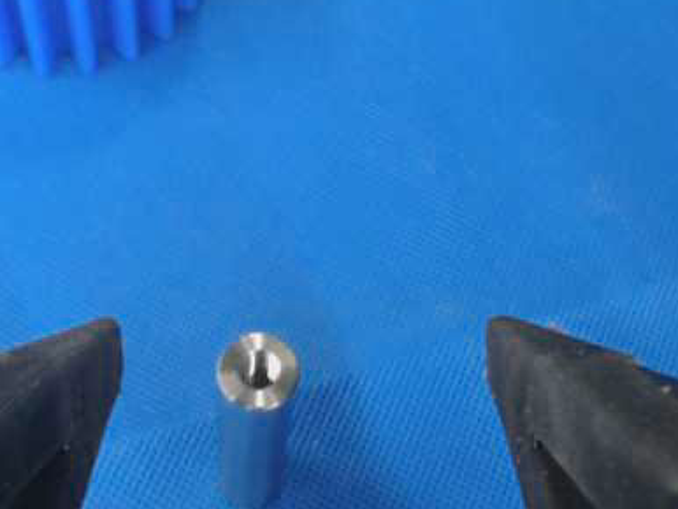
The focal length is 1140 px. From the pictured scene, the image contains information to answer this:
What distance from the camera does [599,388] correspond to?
0.380 feet

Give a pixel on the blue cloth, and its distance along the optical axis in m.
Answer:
(603, 95), 0.254 m

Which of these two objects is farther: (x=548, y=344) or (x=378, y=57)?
(x=378, y=57)

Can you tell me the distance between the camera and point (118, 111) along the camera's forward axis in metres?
0.241

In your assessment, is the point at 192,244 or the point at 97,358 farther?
the point at 192,244

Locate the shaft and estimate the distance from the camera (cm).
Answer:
(253, 418), 16.2 cm

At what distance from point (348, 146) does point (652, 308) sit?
0.070 meters

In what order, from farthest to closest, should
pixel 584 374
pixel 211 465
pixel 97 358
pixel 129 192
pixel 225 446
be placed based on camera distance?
pixel 129 192 → pixel 211 465 → pixel 225 446 → pixel 97 358 → pixel 584 374

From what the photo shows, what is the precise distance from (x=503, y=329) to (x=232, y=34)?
0.418 feet

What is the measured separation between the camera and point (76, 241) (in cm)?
22.4

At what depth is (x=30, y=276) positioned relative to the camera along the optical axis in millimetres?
219

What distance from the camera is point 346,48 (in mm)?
256

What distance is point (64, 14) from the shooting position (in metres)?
0.236

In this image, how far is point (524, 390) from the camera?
0.141m

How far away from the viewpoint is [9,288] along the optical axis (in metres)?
0.217

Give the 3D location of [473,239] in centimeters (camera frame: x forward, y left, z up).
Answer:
(23.2, -2.7, 0.3)

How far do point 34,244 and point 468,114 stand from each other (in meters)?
0.096

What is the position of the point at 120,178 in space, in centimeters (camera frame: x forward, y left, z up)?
(23.3, 4.5, 1.6)

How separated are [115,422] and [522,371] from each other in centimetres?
9.1
